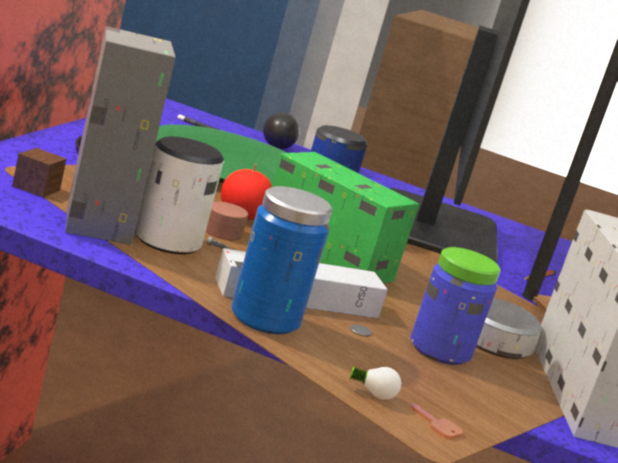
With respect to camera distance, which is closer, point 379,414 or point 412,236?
point 379,414

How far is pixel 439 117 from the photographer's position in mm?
3814

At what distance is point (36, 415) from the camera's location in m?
2.114

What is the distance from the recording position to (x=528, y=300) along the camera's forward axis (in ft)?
4.333

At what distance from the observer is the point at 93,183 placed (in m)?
1.102

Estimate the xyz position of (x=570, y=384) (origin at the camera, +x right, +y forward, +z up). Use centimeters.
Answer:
(25.1, 103.5, -14.7)

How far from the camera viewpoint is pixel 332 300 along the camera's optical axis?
3.635 ft

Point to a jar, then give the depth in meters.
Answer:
(281, 260), 0.991 meters

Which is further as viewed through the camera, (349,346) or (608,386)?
(349,346)

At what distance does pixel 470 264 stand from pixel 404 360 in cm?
11.4

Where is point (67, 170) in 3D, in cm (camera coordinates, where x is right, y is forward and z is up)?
(-29.2, 130.3, 7.4)

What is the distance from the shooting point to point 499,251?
4.864ft

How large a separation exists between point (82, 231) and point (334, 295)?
27.1cm

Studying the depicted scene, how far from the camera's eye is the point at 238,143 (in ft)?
5.179

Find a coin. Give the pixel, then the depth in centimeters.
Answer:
(361,330), 108.4 centimeters

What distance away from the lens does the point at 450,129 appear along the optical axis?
4.687 feet

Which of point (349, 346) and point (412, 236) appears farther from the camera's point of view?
point (412, 236)

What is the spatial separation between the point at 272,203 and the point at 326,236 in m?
0.062

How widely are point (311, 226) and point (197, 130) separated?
2.024 ft
